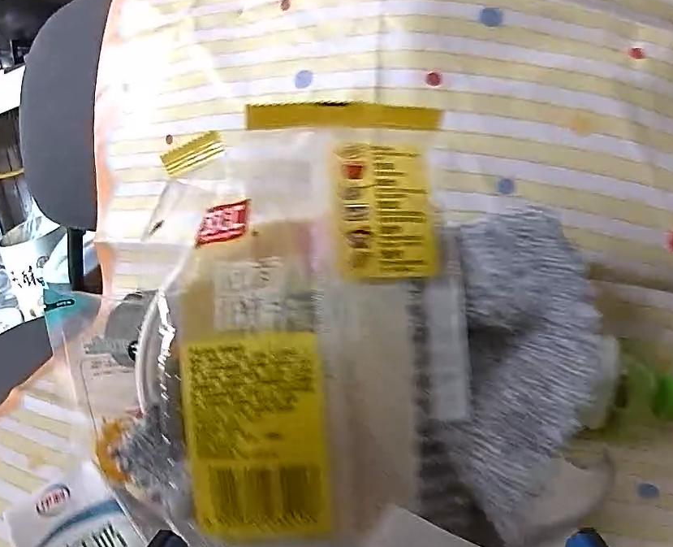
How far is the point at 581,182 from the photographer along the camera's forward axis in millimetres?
293

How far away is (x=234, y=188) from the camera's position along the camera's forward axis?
7.24 inches

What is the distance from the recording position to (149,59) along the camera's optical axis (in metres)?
0.41

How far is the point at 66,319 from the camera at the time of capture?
26.1 centimetres

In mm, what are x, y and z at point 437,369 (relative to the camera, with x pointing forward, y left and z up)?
(168, -35, -33)

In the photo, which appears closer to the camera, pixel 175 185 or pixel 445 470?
pixel 445 470

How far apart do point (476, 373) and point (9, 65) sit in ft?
3.02

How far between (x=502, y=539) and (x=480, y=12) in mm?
311

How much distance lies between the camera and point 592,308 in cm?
15.7

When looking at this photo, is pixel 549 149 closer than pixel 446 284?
No

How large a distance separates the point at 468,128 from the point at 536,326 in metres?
0.18

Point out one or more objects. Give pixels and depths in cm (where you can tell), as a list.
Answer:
- green bottle (646, 400): 28.5 cm
- clear yellow-labelled wrapper (273, 408)
- grey cloth (524, 367): 17.4 cm

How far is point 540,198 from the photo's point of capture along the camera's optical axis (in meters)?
0.31

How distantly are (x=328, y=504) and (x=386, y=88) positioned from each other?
267 mm

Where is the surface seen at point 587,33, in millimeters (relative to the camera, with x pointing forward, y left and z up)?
(282, -159, 174)

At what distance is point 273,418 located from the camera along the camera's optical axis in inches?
6.20

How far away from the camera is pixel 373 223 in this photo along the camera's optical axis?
175 mm

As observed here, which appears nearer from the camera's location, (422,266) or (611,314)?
(422,266)
